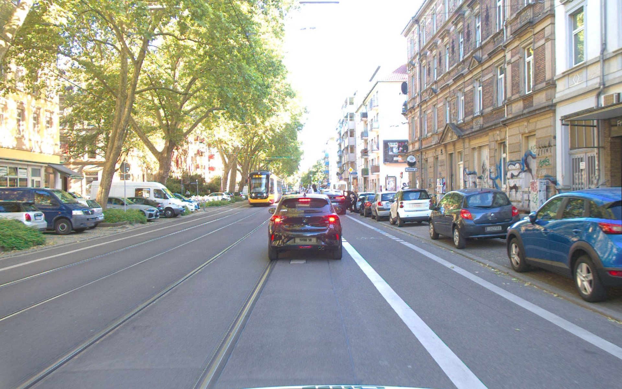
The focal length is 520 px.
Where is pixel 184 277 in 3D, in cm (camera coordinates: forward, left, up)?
(968, 244, -151)

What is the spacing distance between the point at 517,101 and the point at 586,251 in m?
18.3

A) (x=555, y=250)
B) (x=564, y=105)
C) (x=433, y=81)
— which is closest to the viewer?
(x=555, y=250)

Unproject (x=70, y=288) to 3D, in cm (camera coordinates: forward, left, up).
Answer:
(873, 410, -155)

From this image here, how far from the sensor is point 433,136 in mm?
39987

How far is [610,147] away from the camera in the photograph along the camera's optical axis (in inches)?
695

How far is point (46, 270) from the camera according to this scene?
11076mm

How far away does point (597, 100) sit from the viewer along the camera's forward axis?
17940 millimetres

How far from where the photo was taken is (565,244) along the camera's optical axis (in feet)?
27.4

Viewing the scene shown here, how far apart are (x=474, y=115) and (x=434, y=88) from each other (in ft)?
30.6

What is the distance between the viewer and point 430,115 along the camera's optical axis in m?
41.4

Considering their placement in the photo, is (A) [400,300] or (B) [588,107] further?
(B) [588,107]

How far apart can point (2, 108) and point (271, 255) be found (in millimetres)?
35964

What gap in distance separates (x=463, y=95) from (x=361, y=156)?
139 feet

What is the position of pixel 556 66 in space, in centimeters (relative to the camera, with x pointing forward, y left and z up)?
(2124, -974, 484)

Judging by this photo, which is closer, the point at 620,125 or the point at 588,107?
the point at 620,125

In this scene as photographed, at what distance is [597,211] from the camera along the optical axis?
7610 mm

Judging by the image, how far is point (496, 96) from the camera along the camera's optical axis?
27.7 meters

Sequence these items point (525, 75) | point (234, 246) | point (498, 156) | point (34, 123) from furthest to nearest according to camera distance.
point (34, 123)
point (498, 156)
point (525, 75)
point (234, 246)

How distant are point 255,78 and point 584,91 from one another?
57.8ft

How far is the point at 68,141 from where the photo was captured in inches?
2194

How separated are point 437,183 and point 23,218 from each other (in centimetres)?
2714

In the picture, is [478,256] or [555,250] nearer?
[555,250]
